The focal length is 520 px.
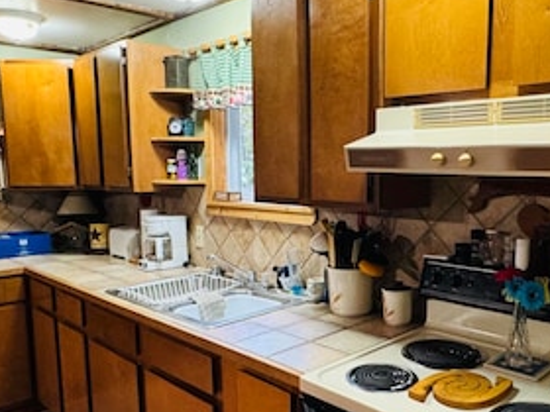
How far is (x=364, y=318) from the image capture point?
195cm

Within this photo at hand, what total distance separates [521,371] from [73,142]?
3028 millimetres

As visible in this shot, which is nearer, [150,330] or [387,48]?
[387,48]

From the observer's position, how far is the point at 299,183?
1918mm

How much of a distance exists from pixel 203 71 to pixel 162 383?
1609mm

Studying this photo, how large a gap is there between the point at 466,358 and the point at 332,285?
0.65 metres

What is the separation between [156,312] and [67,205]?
2.11 m

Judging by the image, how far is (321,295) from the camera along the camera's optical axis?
7.16 ft

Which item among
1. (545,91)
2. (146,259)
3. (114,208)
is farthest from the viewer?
(114,208)

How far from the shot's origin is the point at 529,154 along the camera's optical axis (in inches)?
42.5

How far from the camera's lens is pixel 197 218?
3.08m

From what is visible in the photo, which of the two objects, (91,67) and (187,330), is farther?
(91,67)

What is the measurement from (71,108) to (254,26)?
1.87m

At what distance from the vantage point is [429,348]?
5.08 ft

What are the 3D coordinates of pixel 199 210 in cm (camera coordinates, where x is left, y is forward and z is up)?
(40, 307, -4)

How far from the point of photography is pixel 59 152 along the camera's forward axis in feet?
11.6

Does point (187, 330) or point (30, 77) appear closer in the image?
point (187, 330)

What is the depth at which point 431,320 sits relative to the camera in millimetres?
1739

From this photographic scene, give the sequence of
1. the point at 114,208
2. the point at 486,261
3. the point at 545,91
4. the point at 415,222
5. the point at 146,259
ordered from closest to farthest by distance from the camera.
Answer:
the point at 545,91 < the point at 486,261 < the point at 415,222 < the point at 146,259 < the point at 114,208

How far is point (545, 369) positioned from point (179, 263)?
7.18 feet

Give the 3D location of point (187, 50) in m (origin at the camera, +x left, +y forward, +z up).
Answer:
(0.45, 3.04, 0.87)

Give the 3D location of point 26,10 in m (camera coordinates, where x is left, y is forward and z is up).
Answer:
(1.31, 3.13, 1.06)

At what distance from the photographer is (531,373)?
1326mm
